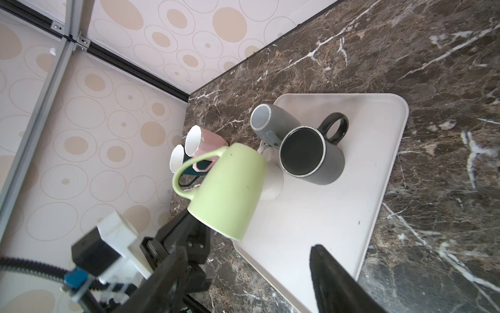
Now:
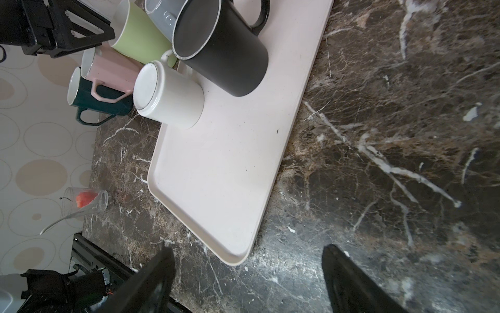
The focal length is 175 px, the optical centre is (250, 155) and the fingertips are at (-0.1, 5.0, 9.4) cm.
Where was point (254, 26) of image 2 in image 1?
[333, 138]
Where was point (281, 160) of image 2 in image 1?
[365, 248]
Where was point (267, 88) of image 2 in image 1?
[346, 183]
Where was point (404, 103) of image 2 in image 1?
[479, 225]
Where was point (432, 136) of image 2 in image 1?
out of view
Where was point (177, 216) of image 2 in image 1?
[263, 275]
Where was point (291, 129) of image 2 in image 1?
[374, 224]
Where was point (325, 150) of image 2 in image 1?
[407, 248]
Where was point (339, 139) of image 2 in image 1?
[420, 242]
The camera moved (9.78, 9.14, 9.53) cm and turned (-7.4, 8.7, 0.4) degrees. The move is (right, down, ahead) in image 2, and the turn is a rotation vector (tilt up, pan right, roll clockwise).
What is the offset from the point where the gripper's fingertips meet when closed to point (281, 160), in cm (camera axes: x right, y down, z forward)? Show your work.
Match in image 1: (365, 248)
Lens distortion: small, but non-square pixels can throw off triangulation
Estimated depth ≈ 21.4 cm
Right of the camera = (x − centre x) × depth ÷ focal length = (281 − 250) × 21.4 ÷ 175 = 3.8 cm
Down from the camera = (y − centre y) × depth ÷ focal length = (160 − 155) × 21.4 ÷ 175 = 0.6 cm
Offset = (right, down, depth) − fingertips = (3.8, 0.6, 21.4) − (-0.1, 5.0, 9.4) = (3.9, -4.4, 12.0) cm
If I closed now, would that point be between the fingertips? no
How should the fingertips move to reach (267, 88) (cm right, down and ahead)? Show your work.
Match in image 1: (346, 183)
Lens distortion: small, but non-square pixels can throw off triangulation
Estimated depth ≈ 24.1 cm
Right of the camera ≈ 2.4 cm
Down from the camera ≈ -8.6 cm
Offset = (right, down, depth) − fingertips = (2.4, -8.6, 24.1) − (-0.1, 5.0, 9.4) = (2.5, -13.6, 14.7) cm
If I closed now, would that point be between the fingertips? no
